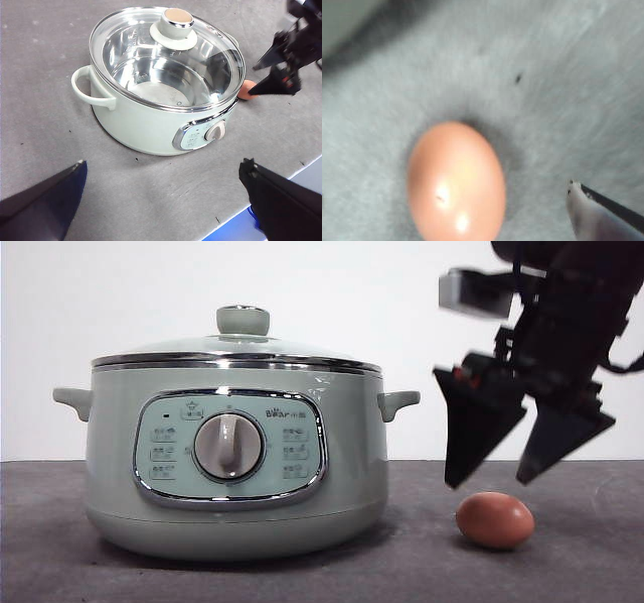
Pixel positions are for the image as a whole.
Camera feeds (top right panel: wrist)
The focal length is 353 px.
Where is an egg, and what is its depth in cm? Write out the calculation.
Position in the image: (456, 188)
Edge pixels: (407, 194), (505, 188)
Size in the image = √((505 − 407)² + (194 − 188)²) = 98 px
Real size ≈ 4.4 cm
Distance from the camera = focal length × real size ÷ size in the image = 353 × 4.4 ÷ 98 = 15.8 cm
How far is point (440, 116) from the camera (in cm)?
18.5
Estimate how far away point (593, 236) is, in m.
0.114
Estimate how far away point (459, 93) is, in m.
0.186
